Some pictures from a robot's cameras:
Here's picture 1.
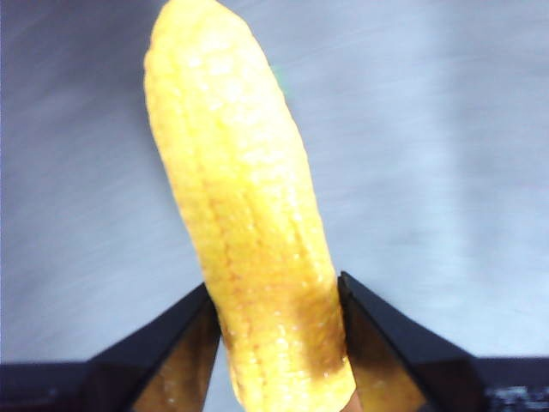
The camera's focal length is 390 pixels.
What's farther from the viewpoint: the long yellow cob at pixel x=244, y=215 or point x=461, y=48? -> Point x=461, y=48 sits farther back.
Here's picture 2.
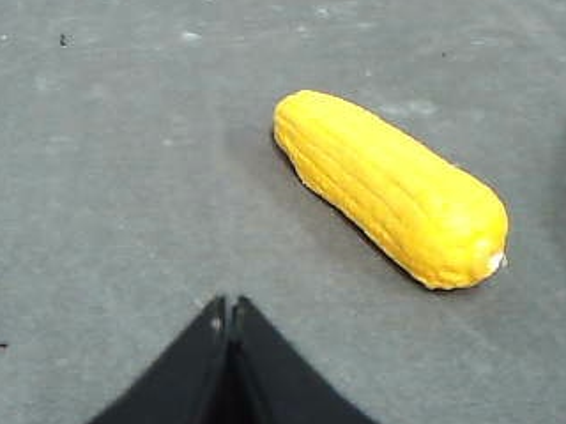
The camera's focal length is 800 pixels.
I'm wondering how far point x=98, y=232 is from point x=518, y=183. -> About 200 millimeters.
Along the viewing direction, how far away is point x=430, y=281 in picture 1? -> The depth is 344 millimeters.
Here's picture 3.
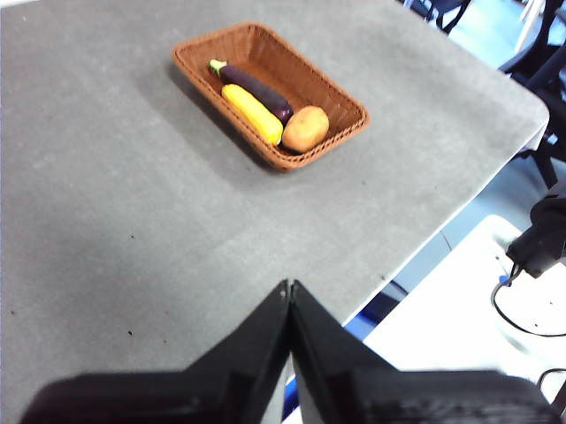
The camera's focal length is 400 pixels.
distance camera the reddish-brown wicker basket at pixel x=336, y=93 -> Depth: 634 millimeters.
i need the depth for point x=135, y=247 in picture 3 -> The depth is 494 millimeters.
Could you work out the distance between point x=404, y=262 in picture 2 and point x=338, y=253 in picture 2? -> 29 millimeters or so.
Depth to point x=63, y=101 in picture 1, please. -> 224 millimeters or so.
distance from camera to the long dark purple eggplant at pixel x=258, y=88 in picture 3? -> The depth is 624 millimeters.
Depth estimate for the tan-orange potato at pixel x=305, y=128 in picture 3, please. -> That's 610 millimeters.
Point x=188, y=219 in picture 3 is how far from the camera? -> It's roughly 530 millimeters from the lens.
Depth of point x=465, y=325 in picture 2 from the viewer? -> Maybe 308 millimeters.
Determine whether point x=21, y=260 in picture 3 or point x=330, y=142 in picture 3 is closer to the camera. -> The closer one is point x=21, y=260 in picture 3.
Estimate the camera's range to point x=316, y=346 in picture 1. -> 84 millimeters or so.
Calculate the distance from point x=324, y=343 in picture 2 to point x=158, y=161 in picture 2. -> Somewhere around 129 millimeters.
